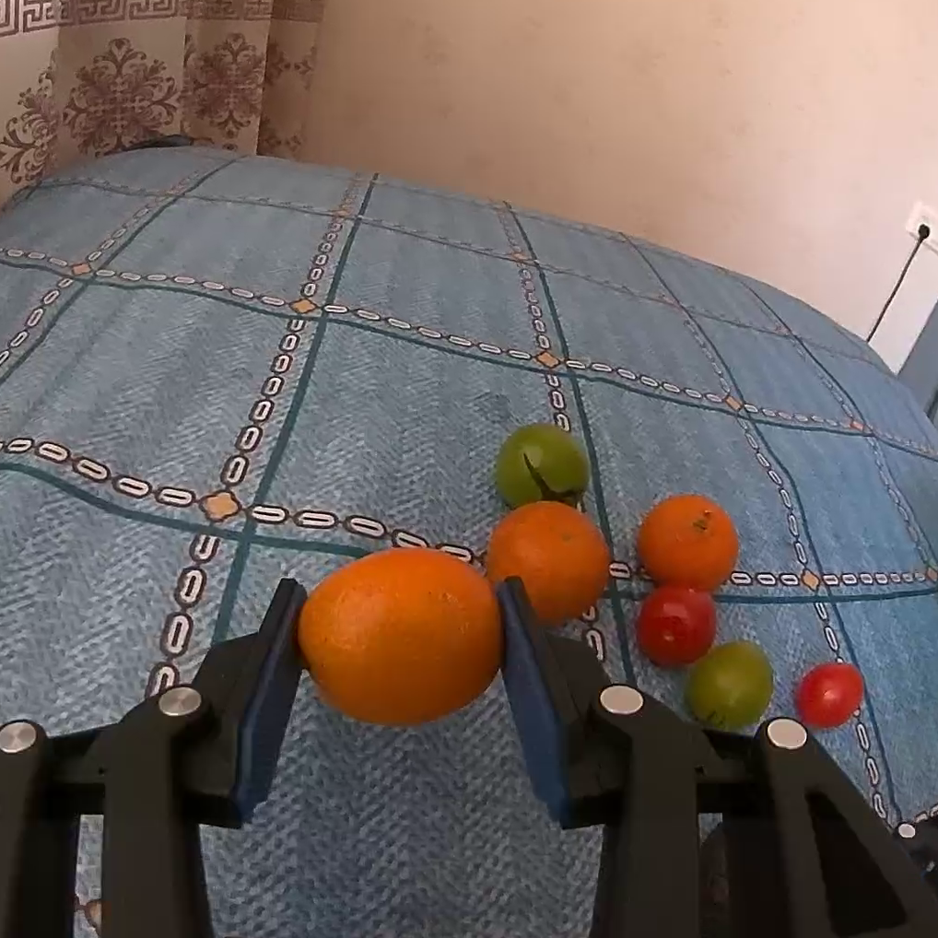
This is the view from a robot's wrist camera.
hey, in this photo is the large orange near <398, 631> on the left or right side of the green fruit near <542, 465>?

Left.

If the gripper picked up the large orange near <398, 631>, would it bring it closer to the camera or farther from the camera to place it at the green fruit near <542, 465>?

Farther.

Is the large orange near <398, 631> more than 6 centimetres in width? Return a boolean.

False

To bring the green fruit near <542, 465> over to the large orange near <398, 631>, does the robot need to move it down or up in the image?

Down.

